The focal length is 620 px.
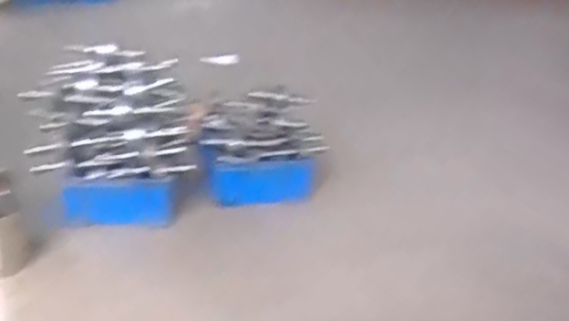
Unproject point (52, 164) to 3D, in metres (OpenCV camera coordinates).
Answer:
(-0.592, 0.011, 1.583)

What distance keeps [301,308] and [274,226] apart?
0.344 meters

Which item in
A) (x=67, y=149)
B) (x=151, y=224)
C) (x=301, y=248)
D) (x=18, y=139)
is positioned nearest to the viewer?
(x=67, y=149)

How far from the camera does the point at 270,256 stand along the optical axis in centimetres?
200.8

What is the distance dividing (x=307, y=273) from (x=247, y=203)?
317mm

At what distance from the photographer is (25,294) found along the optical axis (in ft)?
4.643

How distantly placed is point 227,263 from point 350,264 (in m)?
0.410

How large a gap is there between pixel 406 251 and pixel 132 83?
2.798 ft

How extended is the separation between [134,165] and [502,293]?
96.6 cm

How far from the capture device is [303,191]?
1.844m

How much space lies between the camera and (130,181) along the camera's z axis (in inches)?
65.74

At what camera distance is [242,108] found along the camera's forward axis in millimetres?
1833

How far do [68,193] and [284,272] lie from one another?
0.749 m

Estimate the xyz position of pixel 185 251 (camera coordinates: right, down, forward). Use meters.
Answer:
(-0.307, 0.282, 1.931)

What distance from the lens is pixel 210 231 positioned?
1913mm

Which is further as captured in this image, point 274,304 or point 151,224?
point 274,304

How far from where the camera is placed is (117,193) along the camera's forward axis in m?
1.673

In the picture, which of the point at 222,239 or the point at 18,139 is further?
the point at 18,139

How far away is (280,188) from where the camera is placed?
6.119 feet

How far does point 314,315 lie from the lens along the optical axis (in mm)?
2077

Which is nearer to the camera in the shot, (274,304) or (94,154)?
(94,154)

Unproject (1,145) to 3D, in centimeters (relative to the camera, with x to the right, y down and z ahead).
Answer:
(-107.0, -5.7, 233.9)

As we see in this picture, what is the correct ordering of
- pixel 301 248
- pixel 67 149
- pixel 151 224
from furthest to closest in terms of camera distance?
pixel 301 248
pixel 151 224
pixel 67 149
